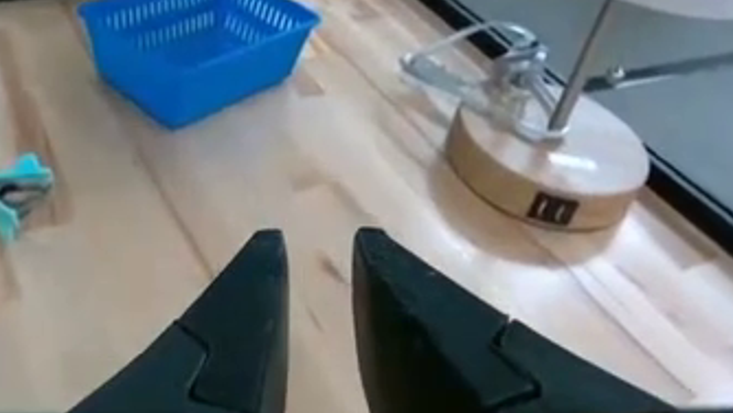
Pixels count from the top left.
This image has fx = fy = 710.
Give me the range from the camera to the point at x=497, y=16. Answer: 265.8cm.
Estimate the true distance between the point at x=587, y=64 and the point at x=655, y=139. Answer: 192.7cm.
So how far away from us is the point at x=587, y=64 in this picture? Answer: 49.2cm.
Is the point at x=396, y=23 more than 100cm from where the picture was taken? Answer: No.
